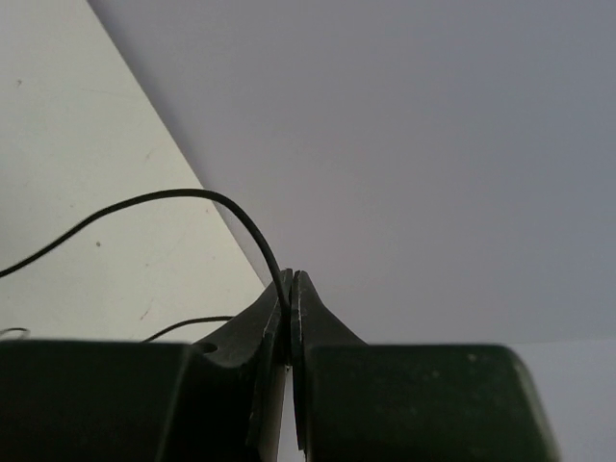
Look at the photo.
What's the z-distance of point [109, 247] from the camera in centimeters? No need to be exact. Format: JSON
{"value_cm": 49}
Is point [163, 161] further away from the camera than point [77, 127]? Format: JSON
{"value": true}
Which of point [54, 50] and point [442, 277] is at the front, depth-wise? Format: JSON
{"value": "point [54, 50]"}
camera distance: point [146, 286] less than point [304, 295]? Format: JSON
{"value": false}
